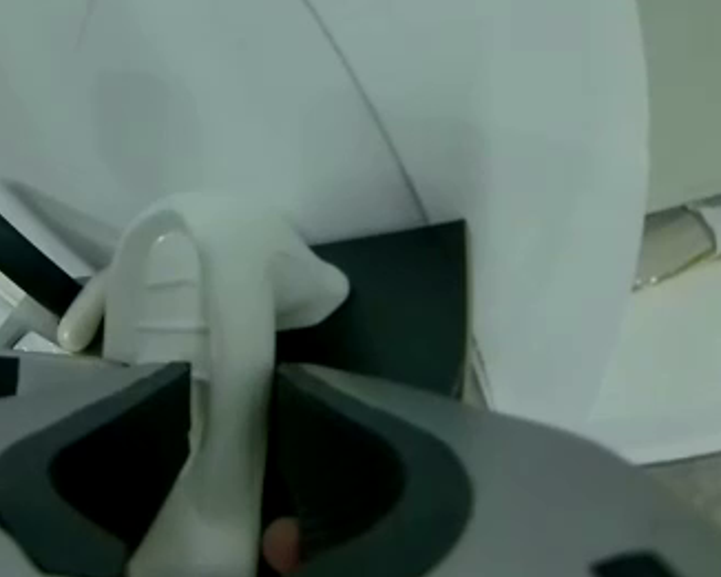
The point at (3, 153) — depth in centimeters?
Answer:
approx. 16.3 centimeters
Checking: how far is the point at (220, 266) from my camera right now in centimeters?
Answer:
approx. 10.5 centimeters
Straight-line distance, the point at (352, 193) to the point at (492, 129) in centimeters?
Answer:
approx. 6.4 centimeters
depth from camera for the point at (136, 89)
Give it in centimeters.
Answer:
approx. 11.2 centimeters
Depth-wise, the point at (304, 326) or the point at (492, 129): which comes first?
Answer:
the point at (492, 129)
What depth would a depth sensor at the camera report for the point at (352, 193) in centimeters?
Answer:
approx. 15.2 centimeters
How far off is the point at (14, 43) from whoever took this picture in centimeters?
Answer:
approx. 8.1 centimeters
